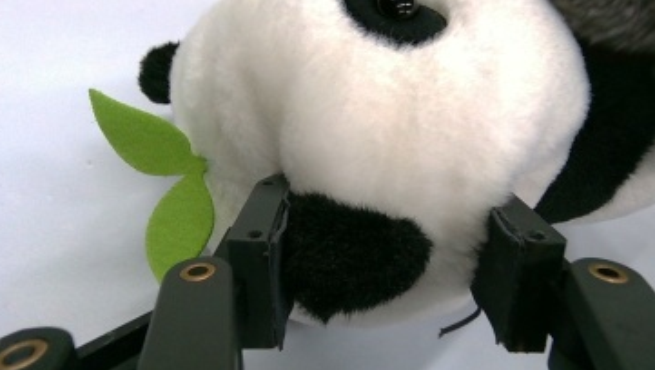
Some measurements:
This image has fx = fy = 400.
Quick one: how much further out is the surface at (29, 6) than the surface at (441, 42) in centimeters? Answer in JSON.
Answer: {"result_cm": 11.3}
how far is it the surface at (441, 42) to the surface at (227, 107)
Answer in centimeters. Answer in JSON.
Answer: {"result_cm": 5.2}
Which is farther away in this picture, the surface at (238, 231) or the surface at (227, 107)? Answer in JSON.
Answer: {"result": "surface at (227, 107)"}
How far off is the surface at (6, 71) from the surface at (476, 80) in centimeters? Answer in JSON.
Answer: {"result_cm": 18.8}
